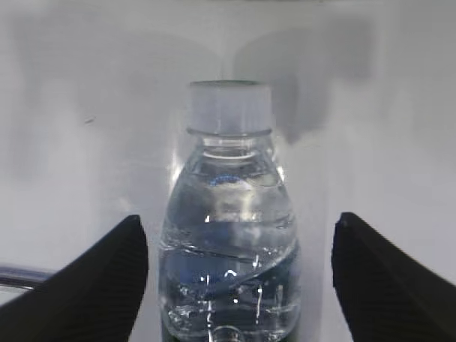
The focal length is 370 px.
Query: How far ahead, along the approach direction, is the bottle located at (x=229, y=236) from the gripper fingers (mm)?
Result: 10
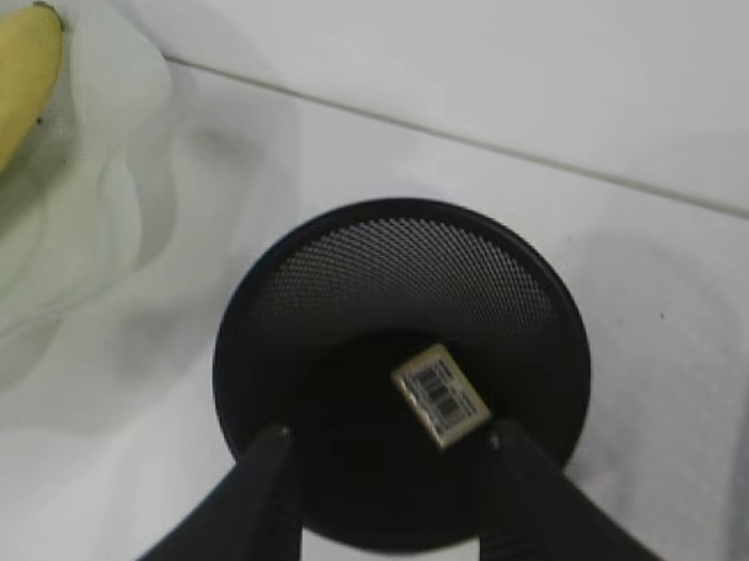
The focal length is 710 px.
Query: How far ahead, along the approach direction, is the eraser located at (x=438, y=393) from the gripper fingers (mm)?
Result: 109
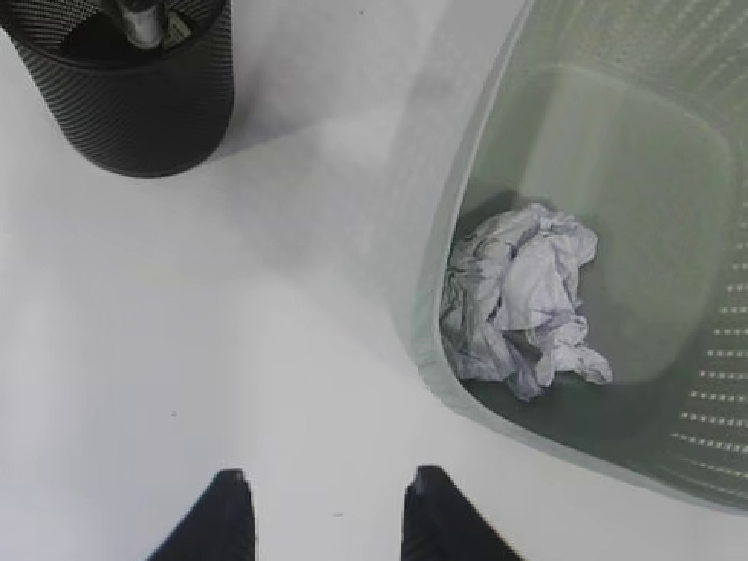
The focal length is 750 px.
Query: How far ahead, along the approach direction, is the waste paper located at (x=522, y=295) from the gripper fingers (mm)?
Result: 167
